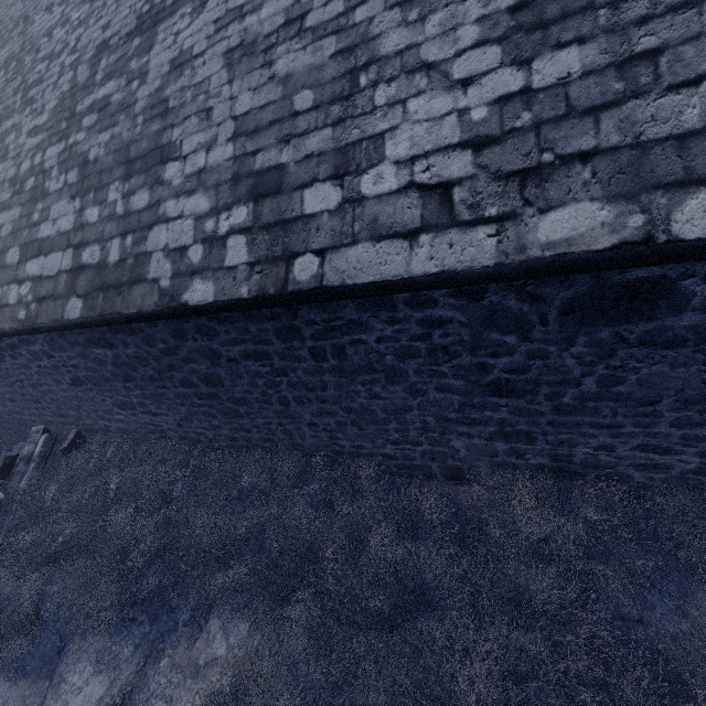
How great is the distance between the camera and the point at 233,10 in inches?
149

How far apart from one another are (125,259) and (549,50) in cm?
428

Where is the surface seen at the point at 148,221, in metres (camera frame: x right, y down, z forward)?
(-2.24, -1.44, 3.87)

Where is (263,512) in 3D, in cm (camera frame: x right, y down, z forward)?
(-110, 195, 432)

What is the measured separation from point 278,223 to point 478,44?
6.51 ft

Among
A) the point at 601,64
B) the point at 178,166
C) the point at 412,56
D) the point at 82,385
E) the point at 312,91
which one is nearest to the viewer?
the point at 601,64

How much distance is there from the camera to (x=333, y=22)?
315 centimetres

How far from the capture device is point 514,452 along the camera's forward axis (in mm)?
3625

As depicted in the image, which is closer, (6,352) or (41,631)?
(41,631)

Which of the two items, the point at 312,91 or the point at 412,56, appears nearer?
the point at 412,56

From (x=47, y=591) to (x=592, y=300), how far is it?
700 centimetres

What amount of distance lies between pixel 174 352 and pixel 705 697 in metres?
5.39

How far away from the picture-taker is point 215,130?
11.8ft

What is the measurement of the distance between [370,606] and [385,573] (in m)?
0.32

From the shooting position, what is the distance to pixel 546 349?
2.77 metres

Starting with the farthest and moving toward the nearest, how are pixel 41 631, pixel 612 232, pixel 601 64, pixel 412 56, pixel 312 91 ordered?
1. pixel 41 631
2. pixel 312 91
3. pixel 412 56
4. pixel 601 64
5. pixel 612 232

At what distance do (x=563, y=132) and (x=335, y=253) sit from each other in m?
1.69

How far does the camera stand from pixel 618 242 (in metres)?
2.02

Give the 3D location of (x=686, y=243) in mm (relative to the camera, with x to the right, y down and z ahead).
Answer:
(1798, -592, 1902)

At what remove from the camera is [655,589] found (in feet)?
9.68

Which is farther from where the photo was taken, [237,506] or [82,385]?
[82,385]

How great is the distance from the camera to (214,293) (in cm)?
327

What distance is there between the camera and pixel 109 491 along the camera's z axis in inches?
211
